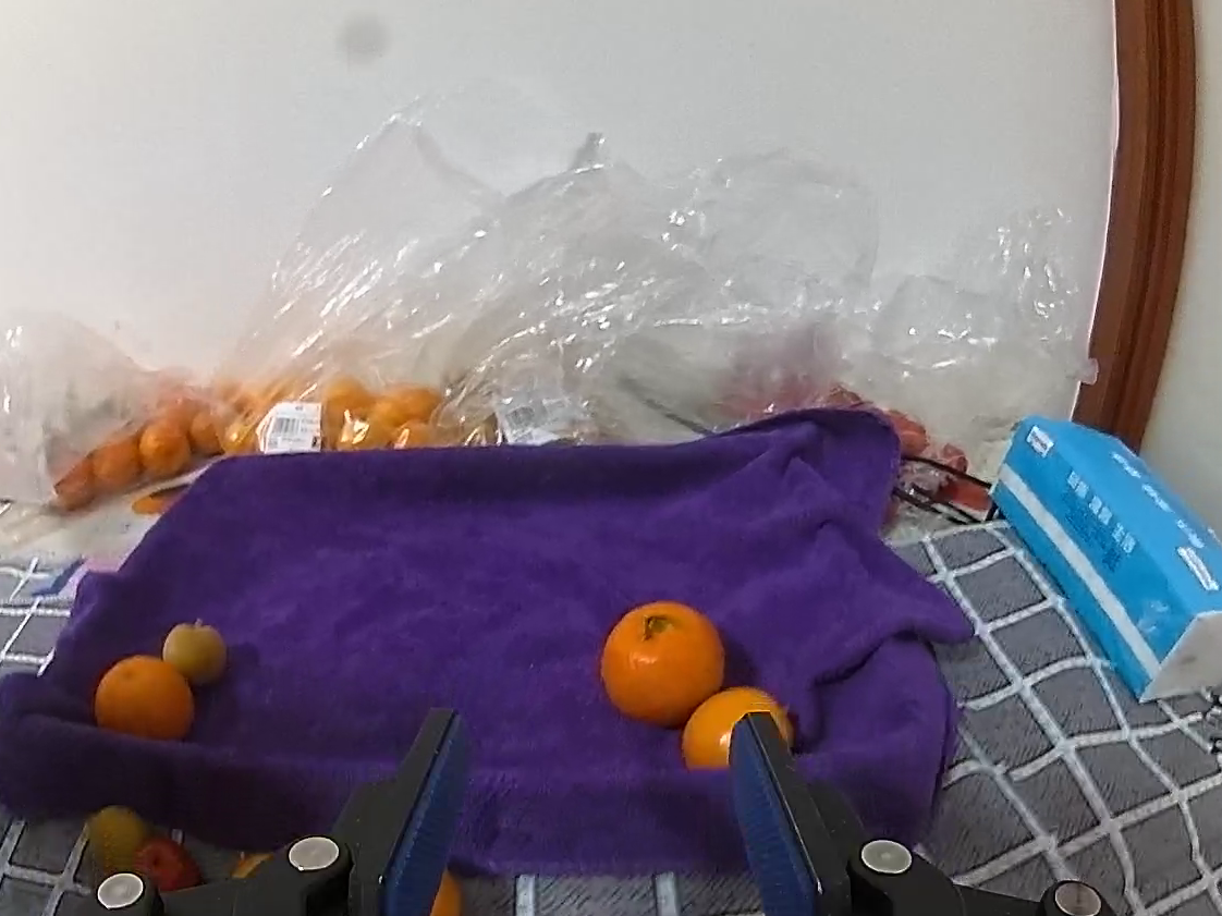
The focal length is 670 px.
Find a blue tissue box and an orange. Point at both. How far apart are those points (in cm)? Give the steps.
Blue tissue box: at (1152, 584), depth: about 21.2 cm
Orange: at (662, 662), depth: about 21.7 cm
Offset across the image: about 21.4 cm
Depth offset = 21.7 - 21.2 = 0.5 cm
Straight-line distance = sqrt(offset across the image^2 + depth offset^2) = sqrt(21.4^2 + 0.5^2) = 21.4 cm
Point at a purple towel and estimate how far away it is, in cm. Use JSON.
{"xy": [371, 588], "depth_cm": 29.7}
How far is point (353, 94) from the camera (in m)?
0.362
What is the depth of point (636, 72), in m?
0.365
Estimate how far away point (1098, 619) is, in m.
0.246
